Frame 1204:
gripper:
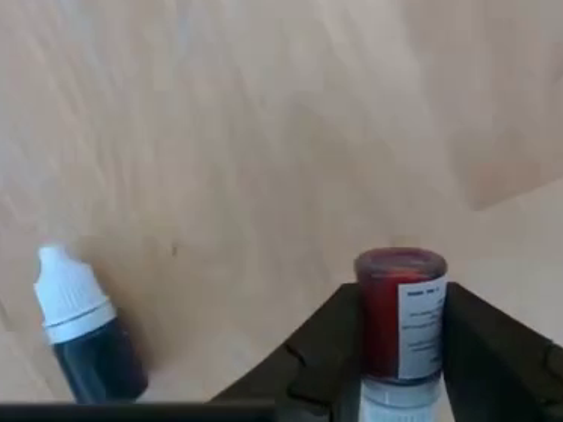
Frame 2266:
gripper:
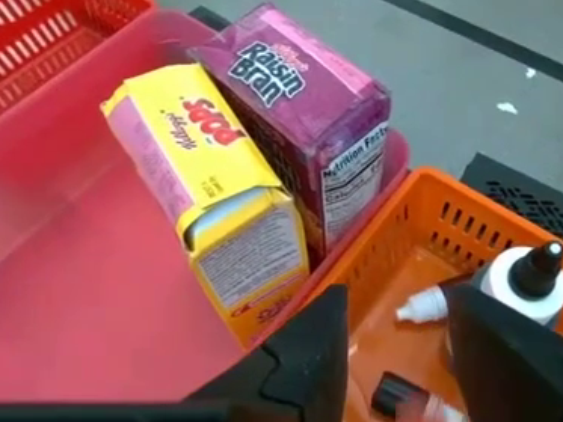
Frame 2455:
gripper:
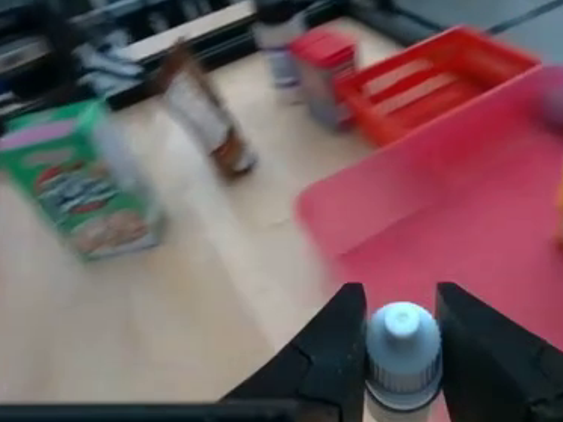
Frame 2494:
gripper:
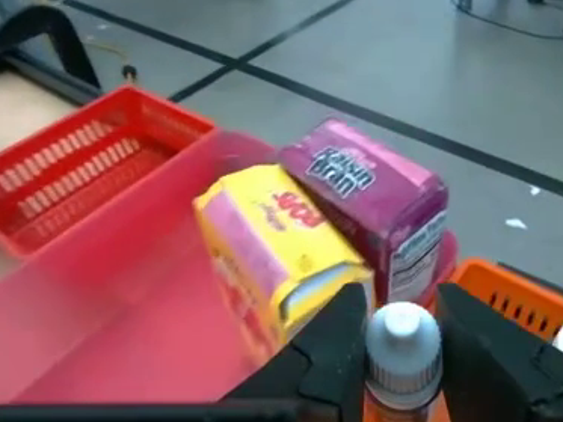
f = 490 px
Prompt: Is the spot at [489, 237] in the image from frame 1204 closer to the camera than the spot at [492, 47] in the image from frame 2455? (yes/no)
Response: yes

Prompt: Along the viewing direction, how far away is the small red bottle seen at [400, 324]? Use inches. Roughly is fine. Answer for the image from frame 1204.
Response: 4 inches

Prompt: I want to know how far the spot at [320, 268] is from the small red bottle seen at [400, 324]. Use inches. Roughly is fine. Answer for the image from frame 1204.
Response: 2 inches

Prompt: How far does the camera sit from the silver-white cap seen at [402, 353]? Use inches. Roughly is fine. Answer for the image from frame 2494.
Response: 3 inches

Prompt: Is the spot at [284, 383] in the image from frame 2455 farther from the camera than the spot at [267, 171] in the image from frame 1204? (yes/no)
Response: no

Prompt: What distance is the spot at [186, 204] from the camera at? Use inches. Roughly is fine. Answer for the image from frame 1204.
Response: 6 inches

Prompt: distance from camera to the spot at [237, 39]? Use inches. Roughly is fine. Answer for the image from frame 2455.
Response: 26 inches

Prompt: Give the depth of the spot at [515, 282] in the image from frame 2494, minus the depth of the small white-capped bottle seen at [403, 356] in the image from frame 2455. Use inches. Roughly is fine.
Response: 6 inches

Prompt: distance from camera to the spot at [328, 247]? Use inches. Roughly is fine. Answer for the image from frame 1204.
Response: 6 inches

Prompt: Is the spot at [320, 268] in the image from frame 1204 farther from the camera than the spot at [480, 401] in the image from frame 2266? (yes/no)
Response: yes

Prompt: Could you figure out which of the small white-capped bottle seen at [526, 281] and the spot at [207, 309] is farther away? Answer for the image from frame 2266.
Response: the spot at [207, 309]

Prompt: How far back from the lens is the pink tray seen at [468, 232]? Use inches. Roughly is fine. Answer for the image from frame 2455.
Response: 14 inches

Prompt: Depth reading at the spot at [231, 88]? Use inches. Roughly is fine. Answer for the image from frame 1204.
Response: 6 inches

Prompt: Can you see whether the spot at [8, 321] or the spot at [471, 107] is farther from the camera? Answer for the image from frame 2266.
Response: the spot at [471, 107]

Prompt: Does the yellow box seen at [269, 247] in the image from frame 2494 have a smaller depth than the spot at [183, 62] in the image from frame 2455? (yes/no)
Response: yes

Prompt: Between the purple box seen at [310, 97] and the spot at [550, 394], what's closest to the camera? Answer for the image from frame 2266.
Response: the spot at [550, 394]

